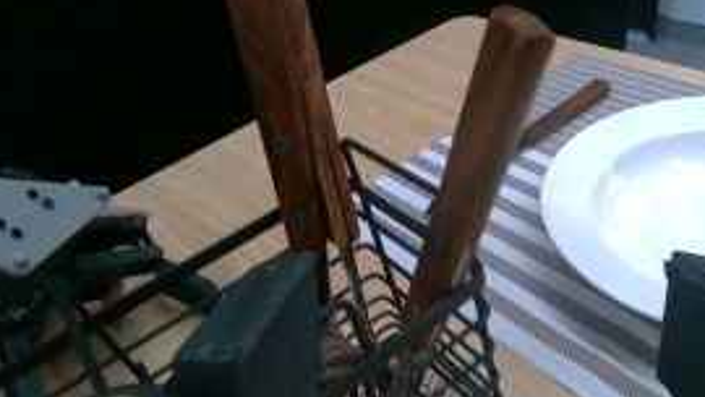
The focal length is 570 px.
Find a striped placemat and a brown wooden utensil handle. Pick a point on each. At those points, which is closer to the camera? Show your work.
Striped placemat: pixel (580, 338), depth ≈ 29.8 cm
Brown wooden utensil handle: pixel (515, 48), depth ≈ 11.6 cm
Depths: 11.6 < 29.8
Answer: brown wooden utensil handle
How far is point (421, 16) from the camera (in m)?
1.434
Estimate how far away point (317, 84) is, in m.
0.193
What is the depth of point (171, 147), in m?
1.174
